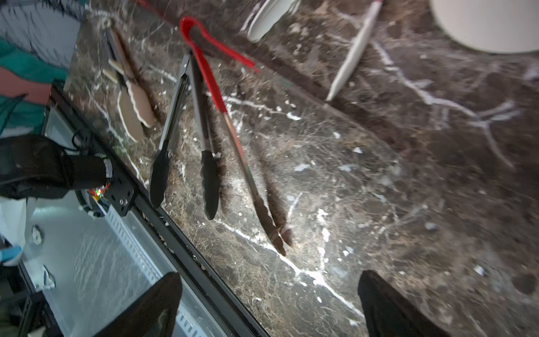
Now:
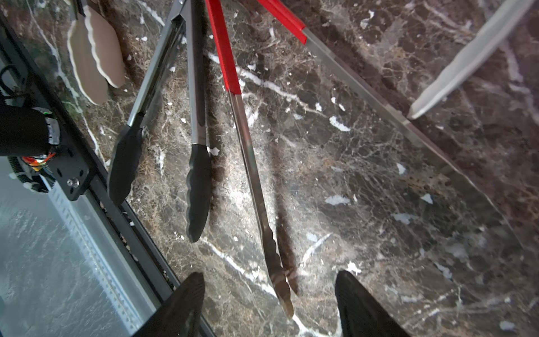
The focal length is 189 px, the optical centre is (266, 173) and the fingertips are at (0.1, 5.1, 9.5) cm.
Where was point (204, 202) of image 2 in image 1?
[214, 190]
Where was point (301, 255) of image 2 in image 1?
[286, 213]
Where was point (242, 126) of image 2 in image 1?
[230, 130]
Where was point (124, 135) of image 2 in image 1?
[157, 157]
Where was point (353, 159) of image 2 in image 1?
[306, 137]
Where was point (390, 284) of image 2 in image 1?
[349, 217]
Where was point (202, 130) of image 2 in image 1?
[207, 141]
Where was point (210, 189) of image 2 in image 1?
[218, 182]
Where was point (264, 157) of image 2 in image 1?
[250, 150]
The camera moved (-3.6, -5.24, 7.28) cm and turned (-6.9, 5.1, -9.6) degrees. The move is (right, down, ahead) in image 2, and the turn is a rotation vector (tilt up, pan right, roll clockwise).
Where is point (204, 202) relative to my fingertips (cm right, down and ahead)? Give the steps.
In image 1: (214, 190)
Lens distortion: small
With the camera's turn undone = (214, 190) rotated by (6.9, -5.1, 9.6) degrees = (195, 157)
Shift in y = 157 - 202 = -45 px
Pixels from centre = 157 - 173 = -16 px
Depth = (focal length * move down - pixels from centre * move ahead) / shift = (189 * (-5.24) - (-16) * 7.28) / (-45) = (-990.36 - (-116.48)) / (-45) = -873.88 / (-45) = 19.4 cm
Right of the camera ≈ -6.4 cm
Down from the camera ≈ 2.8 cm
From the fingertips = (right, down, depth) - fingertips = (-6.4, 2.8, 19.4) - (0.1, 5.1, 9.5) = (-6.5, -2.3, 9.9) cm
Would the fingertips close on that exact spot? no
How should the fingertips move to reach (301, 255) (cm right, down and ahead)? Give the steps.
In image 1: (286, 213)
Lens distortion: small
With the camera's turn undone = (286, 213) rotated by (6.9, -5.1, 9.6) degrees = (264, 191)
Shift in y = 191 - 255 = -64 px
Pixels from centre = 191 - 173 = 18 px
Depth = (focal length * move down - pixels from centre * move ahead) / shift = (189 * (-5.24) - 18 * 7.28) / (-64) = (-990.36 - 131.04) / (-64) = -1121.4 / (-64) = 17.5 cm
Right of the camera ≈ 3.3 cm
Down from the camera ≈ 7.1 cm
From the fingertips = (right, down, depth) - fingertips = (3.3, 7.1, 17.5) - (0.1, 5.1, 9.5) = (3.2, 2.0, 8.0) cm
Would the fingertips close on that exact spot? no
